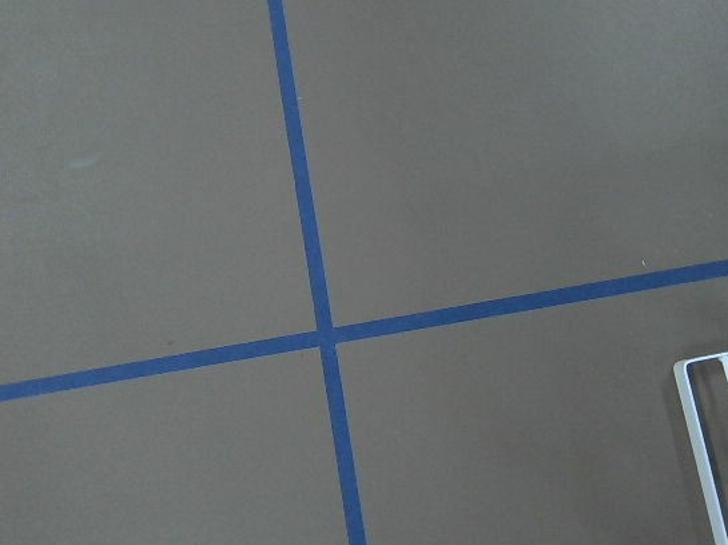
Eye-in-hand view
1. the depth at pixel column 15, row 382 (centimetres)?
39.8
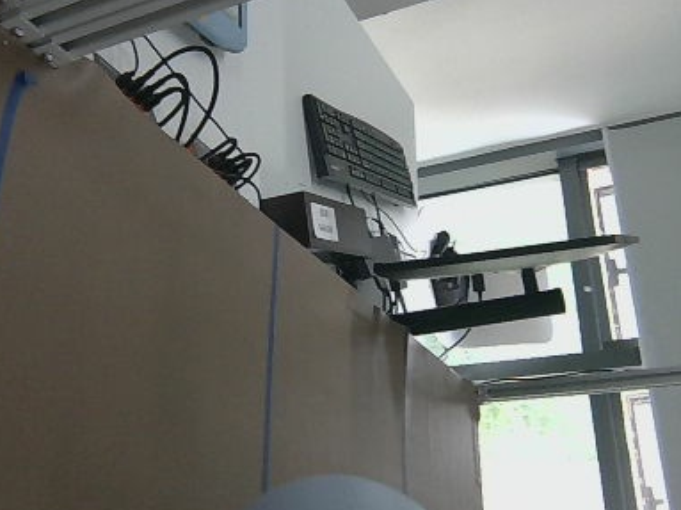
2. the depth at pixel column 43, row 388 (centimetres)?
58.2
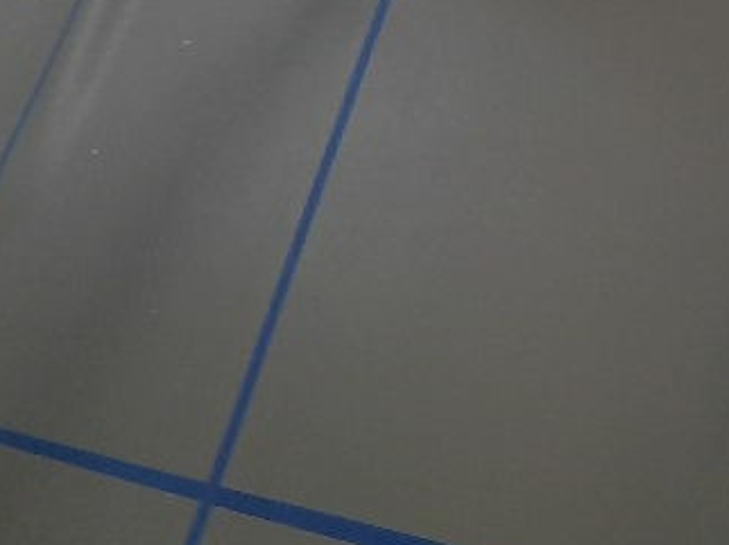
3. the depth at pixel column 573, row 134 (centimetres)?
50.7
